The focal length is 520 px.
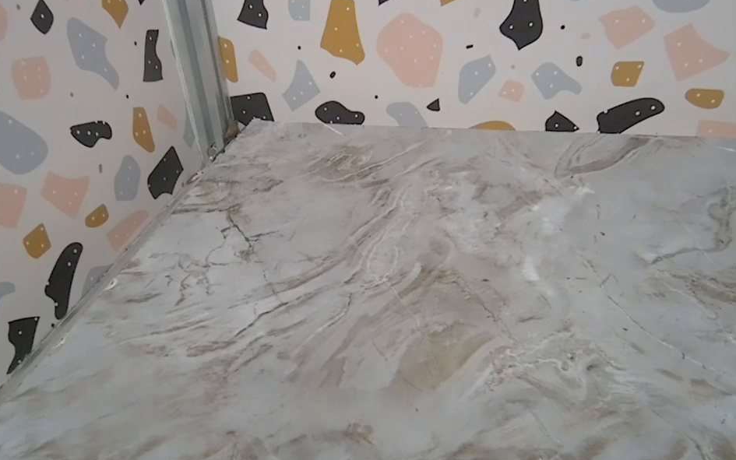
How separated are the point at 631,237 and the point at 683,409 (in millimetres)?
127

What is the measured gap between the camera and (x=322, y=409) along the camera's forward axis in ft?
0.805

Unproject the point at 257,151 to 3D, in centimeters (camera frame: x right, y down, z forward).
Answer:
(-10.4, -6.4, 47.5)

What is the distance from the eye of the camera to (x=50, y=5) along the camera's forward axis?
358 mm

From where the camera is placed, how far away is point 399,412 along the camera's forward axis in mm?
244

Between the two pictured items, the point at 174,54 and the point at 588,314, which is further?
the point at 174,54

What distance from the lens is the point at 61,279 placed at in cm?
37.0

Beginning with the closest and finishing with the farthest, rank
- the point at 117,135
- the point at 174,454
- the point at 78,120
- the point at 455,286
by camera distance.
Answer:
1. the point at 174,454
2. the point at 455,286
3. the point at 78,120
4. the point at 117,135

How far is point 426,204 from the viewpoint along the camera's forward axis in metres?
0.391

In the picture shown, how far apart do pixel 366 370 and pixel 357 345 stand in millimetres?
18

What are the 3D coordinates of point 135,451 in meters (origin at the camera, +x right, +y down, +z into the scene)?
(-0.110, 0.098, 0.227)

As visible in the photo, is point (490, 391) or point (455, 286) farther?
point (455, 286)

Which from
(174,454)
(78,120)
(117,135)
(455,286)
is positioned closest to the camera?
(174,454)

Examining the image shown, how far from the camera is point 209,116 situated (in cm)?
53.1

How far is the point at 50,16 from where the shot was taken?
0.358m

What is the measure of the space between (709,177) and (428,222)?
199 mm

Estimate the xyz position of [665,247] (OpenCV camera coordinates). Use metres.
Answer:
(0.175, 0.013, 0.340)

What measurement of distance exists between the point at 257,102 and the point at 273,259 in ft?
0.816

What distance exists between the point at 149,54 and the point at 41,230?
18.6cm

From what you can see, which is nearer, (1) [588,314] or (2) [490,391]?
(2) [490,391]

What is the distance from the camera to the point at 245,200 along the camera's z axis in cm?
40.5

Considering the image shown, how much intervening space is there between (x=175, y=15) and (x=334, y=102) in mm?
164

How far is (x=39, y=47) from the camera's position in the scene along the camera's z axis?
0.349m
